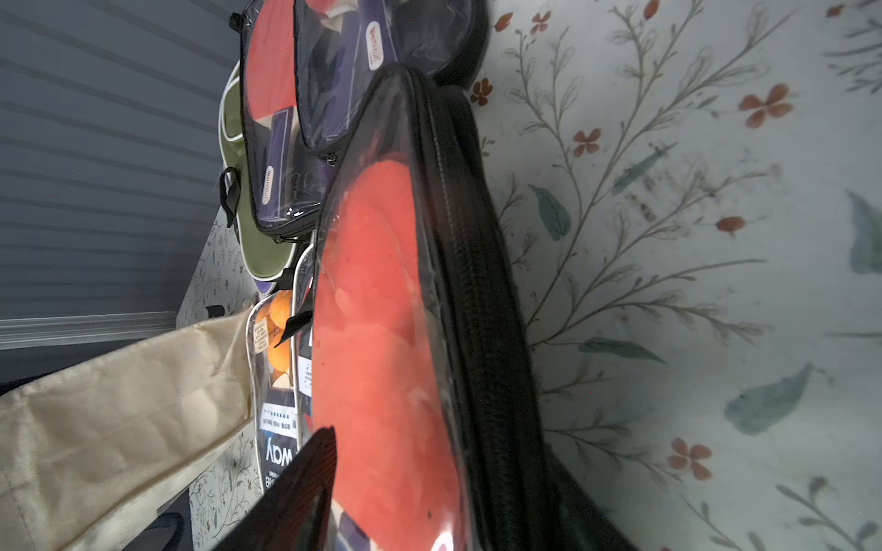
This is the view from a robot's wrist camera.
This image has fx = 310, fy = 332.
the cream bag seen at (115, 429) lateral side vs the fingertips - Left.
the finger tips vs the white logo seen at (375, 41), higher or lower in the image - Lower.
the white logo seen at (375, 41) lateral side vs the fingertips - Left.
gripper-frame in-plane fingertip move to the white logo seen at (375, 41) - 3.9 cm to the left / 12.5 cm up.
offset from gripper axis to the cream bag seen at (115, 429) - 32.0 cm to the left / 18.7 cm down.
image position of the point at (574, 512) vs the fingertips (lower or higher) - Lower.
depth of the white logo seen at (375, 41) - 21.3 cm.
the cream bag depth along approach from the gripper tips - 14.8 cm.
